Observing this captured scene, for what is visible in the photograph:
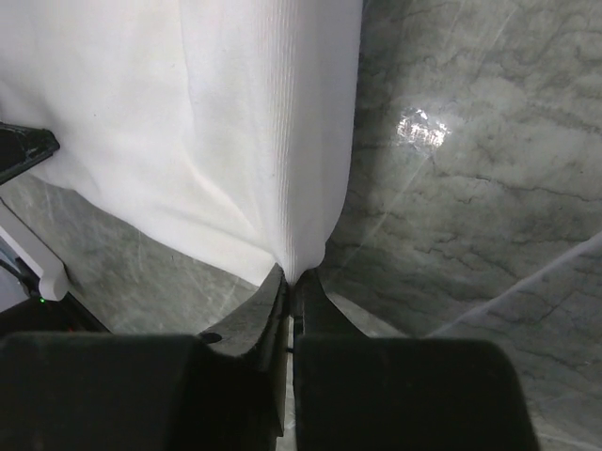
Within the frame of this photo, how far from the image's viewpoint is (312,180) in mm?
110

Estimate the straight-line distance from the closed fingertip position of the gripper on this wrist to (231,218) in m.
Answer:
0.033

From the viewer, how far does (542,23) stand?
0.248 ft

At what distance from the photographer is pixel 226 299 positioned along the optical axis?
0.206m

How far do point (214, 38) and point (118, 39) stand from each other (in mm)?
68

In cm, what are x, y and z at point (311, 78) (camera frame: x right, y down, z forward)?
(0.1, -3.7, 9.4)

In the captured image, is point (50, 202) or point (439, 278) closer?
point (439, 278)

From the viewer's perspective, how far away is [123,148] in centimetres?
18.2

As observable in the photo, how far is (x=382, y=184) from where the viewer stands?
115mm

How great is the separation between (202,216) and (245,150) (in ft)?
0.161

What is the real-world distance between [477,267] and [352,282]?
0.048m

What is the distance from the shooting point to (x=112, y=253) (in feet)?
0.939

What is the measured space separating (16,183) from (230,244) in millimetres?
341

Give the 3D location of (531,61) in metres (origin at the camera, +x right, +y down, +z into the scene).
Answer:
(0.049, -0.035, 0.079)

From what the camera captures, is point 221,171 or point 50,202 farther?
point 50,202

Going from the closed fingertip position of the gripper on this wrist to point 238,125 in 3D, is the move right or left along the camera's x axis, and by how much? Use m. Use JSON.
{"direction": "left", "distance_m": 0.018}

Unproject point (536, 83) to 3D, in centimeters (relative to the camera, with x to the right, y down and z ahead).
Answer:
(5.0, -3.1, 8.1)

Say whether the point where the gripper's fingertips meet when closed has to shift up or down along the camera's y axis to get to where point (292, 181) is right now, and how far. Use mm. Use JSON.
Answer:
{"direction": "up", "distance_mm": 31}

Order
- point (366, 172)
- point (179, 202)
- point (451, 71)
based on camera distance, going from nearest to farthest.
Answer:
point (451, 71) → point (366, 172) → point (179, 202)

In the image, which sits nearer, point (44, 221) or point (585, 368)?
point (585, 368)

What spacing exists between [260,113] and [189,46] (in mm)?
41

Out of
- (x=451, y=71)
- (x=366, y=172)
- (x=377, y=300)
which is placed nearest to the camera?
(x=451, y=71)

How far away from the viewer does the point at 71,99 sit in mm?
195

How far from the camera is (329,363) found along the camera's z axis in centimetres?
3.2

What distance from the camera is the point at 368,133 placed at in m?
0.111

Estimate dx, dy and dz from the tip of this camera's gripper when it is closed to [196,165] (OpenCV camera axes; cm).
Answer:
(-4.0, -4.2, 0.2)

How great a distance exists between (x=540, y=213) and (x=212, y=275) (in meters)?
0.162
